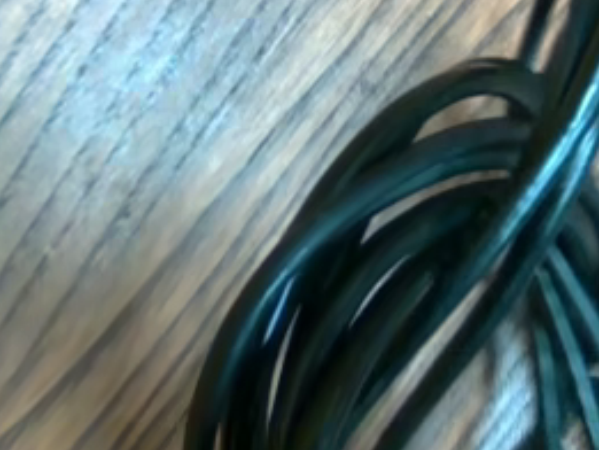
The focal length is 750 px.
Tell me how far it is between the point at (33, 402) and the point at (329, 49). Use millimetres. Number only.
102
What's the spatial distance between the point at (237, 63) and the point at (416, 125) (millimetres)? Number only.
42
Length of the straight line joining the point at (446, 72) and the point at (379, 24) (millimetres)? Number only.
19
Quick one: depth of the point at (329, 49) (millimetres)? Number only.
170
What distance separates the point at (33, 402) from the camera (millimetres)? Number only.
160
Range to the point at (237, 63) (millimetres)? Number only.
166
